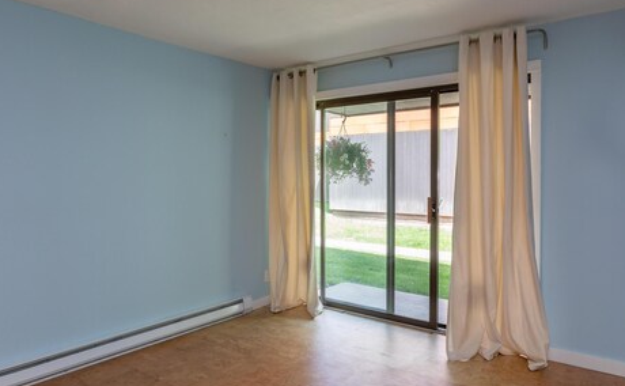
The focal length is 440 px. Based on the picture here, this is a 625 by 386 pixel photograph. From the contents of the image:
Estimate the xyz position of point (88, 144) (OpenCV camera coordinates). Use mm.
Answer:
(-1611, -352, 3282)

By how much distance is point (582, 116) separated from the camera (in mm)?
2918

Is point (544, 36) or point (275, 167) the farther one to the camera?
point (275, 167)

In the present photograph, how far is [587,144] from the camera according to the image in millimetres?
2909

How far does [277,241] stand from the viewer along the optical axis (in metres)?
4.56

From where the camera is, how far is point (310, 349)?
3.45 m

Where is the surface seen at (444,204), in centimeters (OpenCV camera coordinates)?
(113, 10, 367)

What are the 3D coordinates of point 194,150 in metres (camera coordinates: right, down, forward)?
(-1.04, -0.38, 3.99)

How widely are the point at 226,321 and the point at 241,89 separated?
7.30 ft

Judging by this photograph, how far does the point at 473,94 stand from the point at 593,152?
92 centimetres

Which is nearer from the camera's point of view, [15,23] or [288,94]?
[15,23]

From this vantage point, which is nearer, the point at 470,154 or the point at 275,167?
the point at 470,154

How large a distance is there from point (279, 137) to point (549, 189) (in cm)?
253

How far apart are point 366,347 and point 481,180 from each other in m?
1.58

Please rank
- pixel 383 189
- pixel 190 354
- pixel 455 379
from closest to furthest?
pixel 455 379 → pixel 190 354 → pixel 383 189

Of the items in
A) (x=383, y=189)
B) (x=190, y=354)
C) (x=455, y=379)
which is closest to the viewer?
(x=455, y=379)

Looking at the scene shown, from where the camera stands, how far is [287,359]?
10.8ft

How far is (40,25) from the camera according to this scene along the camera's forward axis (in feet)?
9.81

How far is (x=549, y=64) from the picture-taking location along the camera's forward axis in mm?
3042

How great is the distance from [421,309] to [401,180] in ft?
3.87

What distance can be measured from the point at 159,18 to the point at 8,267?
191 centimetres

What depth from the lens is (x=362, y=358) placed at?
3.27 metres

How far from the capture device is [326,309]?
4.43 meters
